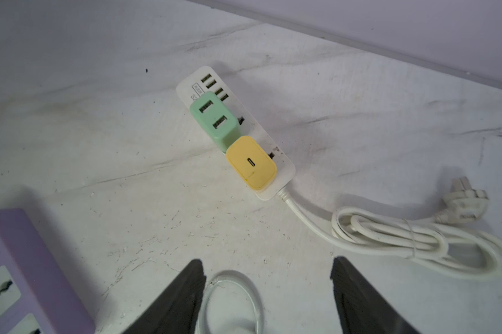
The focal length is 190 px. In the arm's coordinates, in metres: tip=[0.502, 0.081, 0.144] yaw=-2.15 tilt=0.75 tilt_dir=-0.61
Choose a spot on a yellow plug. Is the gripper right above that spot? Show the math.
Yellow plug: pixel (251, 163)
Spot straight below the gripper: (265, 243)
Offset right in the image ≈ -0.013 m
Offset up in the image ≈ 0.066 m
Image right, in the arm's axes = (cos(yaw), sin(yaw)) = (cos(-2.15), sin(-2.15)) = (-0.547, -0.837)
Image up, in the arm's axes = (-sin(yaw), cos(yaw)) = (0.837, -0.547)
Move = offset right · image right + offset up · image up = -0.013 · (-0.547, -0.837) + 0.066 · (0.837, -0.547) = (0.062, -0.025) m
Target = tip + move = (0.502, 0.081) + (0.062, -0.025) = (0.564, 0.056) m
Length of the move = √(0.062² + (-0.025)²) = 0.067 m
Lined up (within 0.02 m)? 0.067 ≥ 0.02, so no
